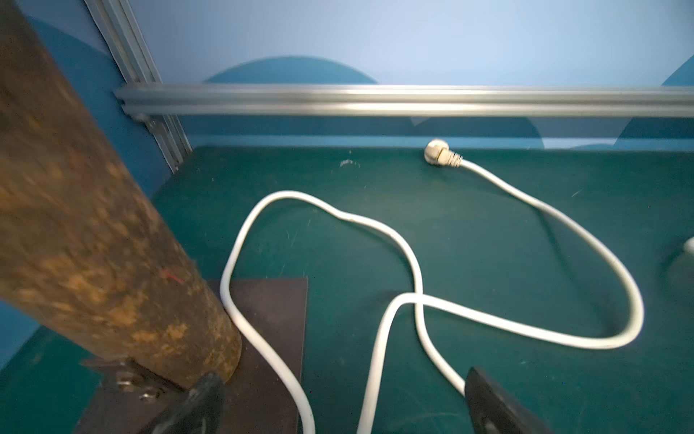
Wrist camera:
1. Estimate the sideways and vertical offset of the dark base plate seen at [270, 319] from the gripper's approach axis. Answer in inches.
You'd move 2.3 inches left and 2.2 inches down.
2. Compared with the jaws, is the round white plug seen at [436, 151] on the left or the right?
The round white plug seen at [436, 151]? right.
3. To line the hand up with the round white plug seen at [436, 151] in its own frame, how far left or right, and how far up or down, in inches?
Move 5.1 inches right and 1.2 inches up.
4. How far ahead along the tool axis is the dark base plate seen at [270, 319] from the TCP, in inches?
Roughly 3.3 inches ahead of the tips.
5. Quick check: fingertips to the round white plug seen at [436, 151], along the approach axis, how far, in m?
0.283 metres more.
